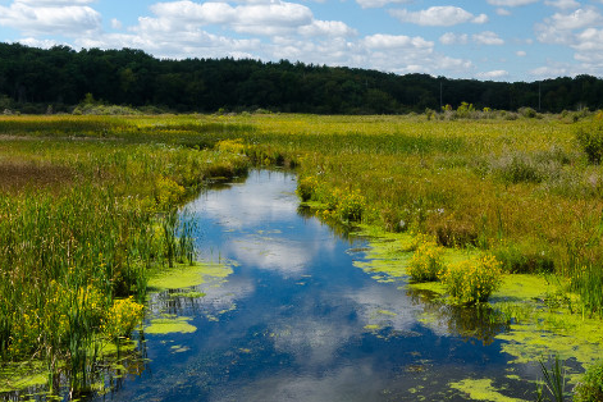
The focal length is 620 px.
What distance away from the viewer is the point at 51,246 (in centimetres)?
1038

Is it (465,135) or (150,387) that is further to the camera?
(465,135)

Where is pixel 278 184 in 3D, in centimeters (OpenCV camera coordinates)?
(-82, -61, 2370)

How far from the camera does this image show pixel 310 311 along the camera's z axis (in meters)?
9.24

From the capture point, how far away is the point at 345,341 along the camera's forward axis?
8040mm

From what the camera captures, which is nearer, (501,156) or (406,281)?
(406,281)

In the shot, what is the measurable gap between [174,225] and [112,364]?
20.2 feet

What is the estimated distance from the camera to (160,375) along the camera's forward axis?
23.6 ft

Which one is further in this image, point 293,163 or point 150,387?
point 293,163

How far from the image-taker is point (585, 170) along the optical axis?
60.6 feet

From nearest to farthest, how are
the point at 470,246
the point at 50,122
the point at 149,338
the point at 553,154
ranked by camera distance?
1. the point at 149,338
2. the point at 470,246
3. the point at 553,154
4. the point at 50,122

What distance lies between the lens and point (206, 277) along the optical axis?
11204mm

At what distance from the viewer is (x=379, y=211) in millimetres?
16287

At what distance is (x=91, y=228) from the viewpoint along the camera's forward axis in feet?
39.5

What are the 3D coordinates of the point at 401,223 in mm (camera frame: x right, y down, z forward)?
(2408, 536, 14560)

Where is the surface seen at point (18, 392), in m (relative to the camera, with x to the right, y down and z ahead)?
(-2.93, 2.00, 6.76)

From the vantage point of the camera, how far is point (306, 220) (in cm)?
1654

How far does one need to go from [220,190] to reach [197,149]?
10930 mm

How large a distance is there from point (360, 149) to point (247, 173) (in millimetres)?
5815

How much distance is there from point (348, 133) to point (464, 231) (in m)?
28.4

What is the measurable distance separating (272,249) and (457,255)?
154 inches

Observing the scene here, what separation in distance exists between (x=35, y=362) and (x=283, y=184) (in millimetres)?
16630

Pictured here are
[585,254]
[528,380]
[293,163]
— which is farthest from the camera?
[293,163]
